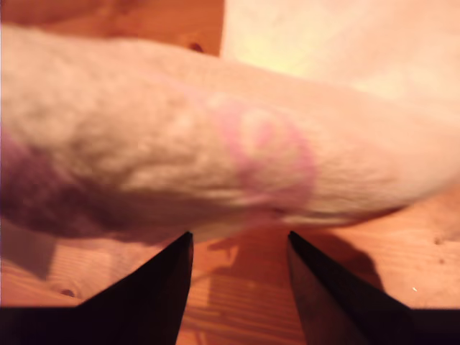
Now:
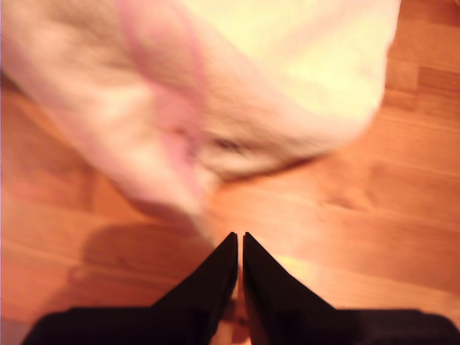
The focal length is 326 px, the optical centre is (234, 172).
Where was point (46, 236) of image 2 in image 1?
hidden
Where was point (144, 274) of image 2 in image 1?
[245, 329]
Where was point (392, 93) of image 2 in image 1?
out of view
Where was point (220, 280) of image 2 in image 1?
on the gripper
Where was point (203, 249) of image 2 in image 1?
hidden
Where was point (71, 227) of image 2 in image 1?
hidden
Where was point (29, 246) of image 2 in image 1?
hidden
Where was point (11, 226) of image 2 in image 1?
hidden
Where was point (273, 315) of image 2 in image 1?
on the gripper
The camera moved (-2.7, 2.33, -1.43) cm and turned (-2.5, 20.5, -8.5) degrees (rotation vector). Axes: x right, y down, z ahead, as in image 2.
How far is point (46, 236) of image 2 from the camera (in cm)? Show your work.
Same point in image 1: hidden, so can't triangulate
Estimated depth ≈ 25.9 cm
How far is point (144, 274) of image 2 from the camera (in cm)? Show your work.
Same point in image 1: (245, 329)
Lens distortion: small
Corrected for the turn = (245, 329) rotated by (2.5, -20.5, 8.5) degrees = (102, 312)
Disparity in x = 102 − 144 = -42 px
Pixels from centre = 102 − 234 = -132 px
Depth = (focal length × move right − pixels from centre × move ahead) / disparity = (326 × (-2.7) − (-132) × (-1.43)) / (-42) = (-880.2 − 188.76) / (-42) = -1068.96 / (-42) = 25.5 cm
